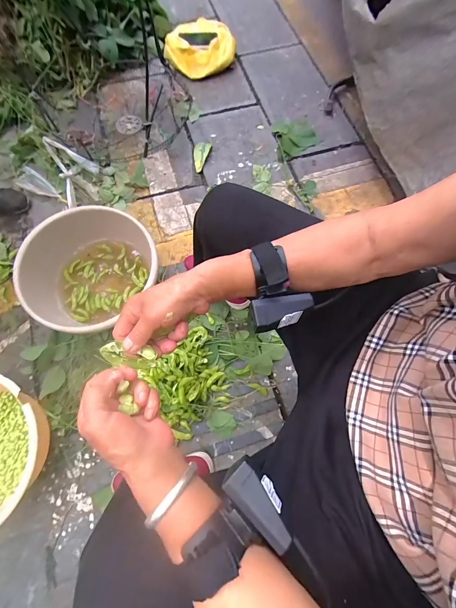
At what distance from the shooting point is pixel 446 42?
575 millimetres

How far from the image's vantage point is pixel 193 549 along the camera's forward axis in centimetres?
20.1

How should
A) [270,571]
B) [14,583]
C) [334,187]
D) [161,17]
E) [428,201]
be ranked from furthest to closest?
1. [161,17]
2. [334,187]
3. [14,583]
4. [428,201]
5. [270,571]

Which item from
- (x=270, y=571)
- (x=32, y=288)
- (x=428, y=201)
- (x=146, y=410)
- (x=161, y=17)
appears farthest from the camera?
(x=161, y=17)

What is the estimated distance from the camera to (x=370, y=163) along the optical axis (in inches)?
38.23

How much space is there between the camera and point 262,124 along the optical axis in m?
1.021

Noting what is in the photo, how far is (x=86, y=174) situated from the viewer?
0.906 m

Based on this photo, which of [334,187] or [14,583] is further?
[334,187]

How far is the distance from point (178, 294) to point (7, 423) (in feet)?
2.302

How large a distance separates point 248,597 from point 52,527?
0.674 meters

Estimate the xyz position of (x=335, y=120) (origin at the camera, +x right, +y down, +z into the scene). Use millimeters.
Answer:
(411, -701, 1031)

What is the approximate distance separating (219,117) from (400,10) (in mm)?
583

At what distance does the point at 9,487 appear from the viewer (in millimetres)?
624

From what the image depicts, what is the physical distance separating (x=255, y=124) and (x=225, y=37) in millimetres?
348

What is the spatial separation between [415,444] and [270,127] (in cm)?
109.9

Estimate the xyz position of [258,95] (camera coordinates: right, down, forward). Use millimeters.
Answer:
(119, -831, 1073)

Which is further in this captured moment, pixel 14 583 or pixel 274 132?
pixel 274 132

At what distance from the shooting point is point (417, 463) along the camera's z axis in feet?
0.793

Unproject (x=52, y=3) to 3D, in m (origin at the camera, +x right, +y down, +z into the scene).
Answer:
(-0.569, -0.973, 0.868)

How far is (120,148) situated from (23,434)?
0.931 meters

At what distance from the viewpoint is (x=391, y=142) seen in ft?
2.576

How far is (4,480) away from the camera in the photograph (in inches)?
24.64

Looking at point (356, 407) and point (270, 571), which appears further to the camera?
point (356, 407)
